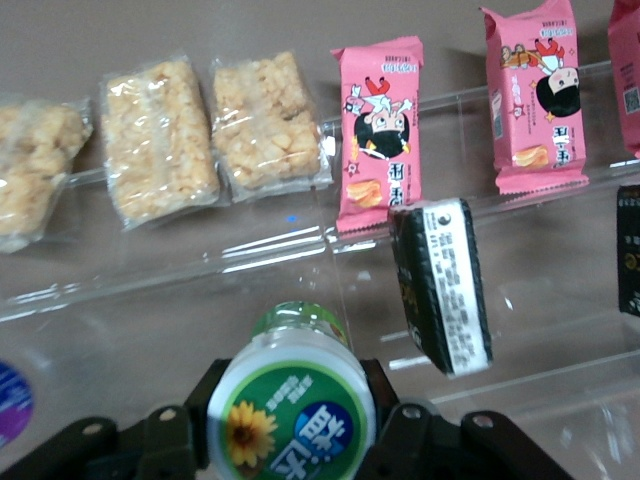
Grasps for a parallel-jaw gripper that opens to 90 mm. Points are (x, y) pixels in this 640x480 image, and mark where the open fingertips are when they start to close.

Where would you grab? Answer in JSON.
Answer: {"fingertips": [[373, 305], [488, 260]]}

